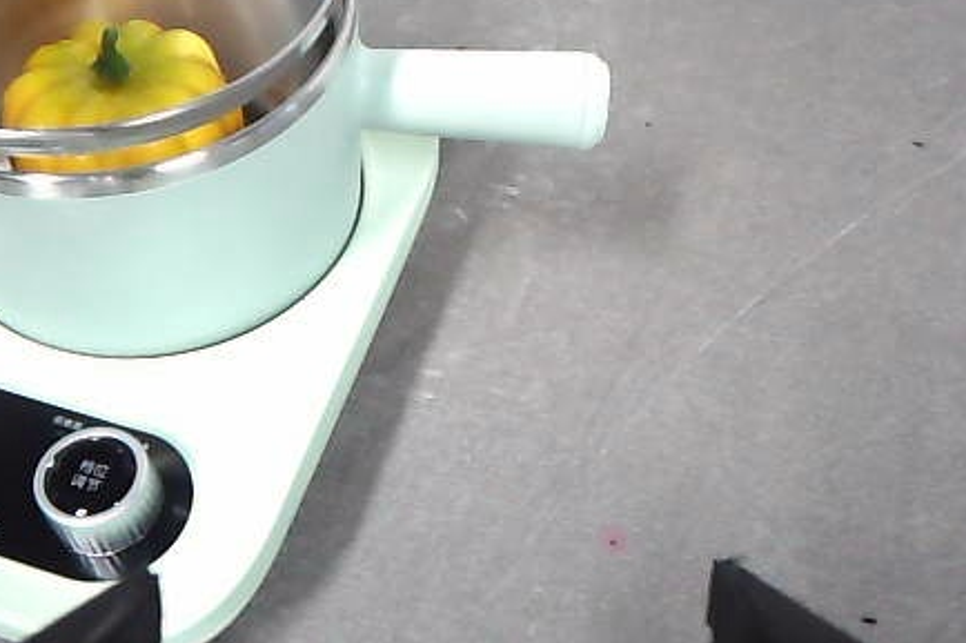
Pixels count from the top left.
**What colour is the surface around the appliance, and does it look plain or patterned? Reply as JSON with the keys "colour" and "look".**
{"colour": "grey", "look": "plain"}

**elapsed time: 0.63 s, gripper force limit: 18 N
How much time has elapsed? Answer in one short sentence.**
The elapsed time is 0.63 s.

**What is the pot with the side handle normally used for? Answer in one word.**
Cooking

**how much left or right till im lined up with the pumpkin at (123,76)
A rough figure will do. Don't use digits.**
left: one hundred four millimetres

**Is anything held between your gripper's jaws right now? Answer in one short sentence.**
No, there is nothing between your jaws.

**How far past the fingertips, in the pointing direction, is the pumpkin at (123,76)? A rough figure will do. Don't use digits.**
two hundred forty-five millimetres

